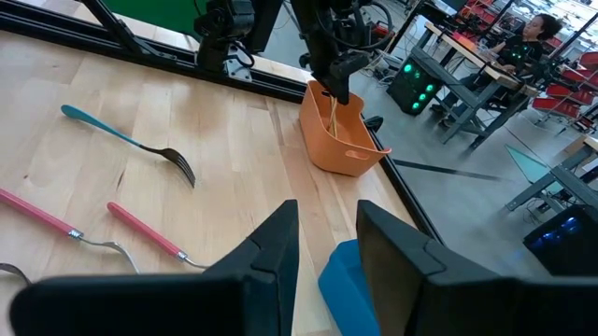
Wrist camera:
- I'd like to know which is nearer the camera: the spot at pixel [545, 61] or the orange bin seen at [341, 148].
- The orange bin seen at [341, 148]
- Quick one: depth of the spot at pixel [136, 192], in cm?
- About 36.6 cm
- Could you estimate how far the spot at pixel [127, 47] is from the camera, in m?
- About 0.541 m
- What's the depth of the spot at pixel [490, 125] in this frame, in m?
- About 3.511 m
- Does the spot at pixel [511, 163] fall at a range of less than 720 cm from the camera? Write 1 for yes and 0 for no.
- 1
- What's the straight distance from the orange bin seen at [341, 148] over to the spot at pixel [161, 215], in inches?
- About 11.6 in
